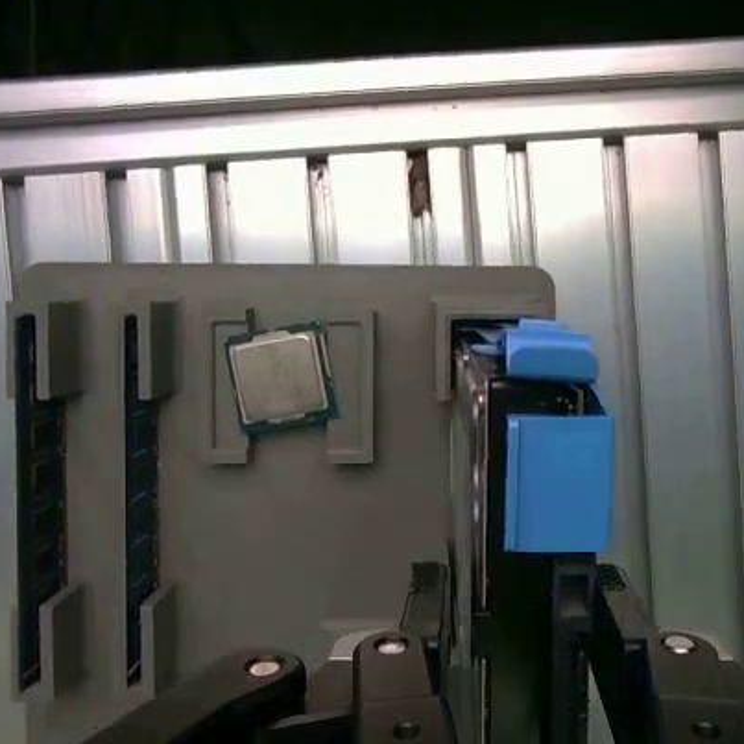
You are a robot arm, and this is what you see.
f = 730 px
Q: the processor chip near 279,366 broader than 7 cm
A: nope
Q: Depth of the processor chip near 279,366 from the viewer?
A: I'd estimate 10.7 in.
